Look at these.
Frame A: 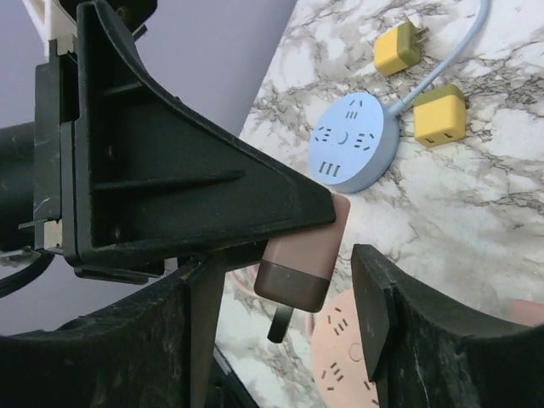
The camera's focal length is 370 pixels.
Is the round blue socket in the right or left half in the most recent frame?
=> right
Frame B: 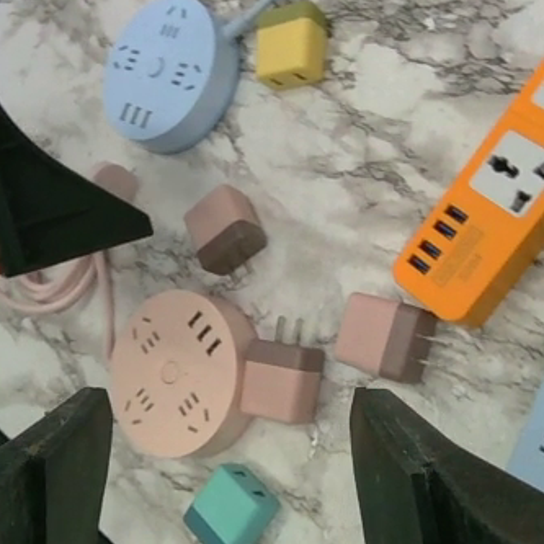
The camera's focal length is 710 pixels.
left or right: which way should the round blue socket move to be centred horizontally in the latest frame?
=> right
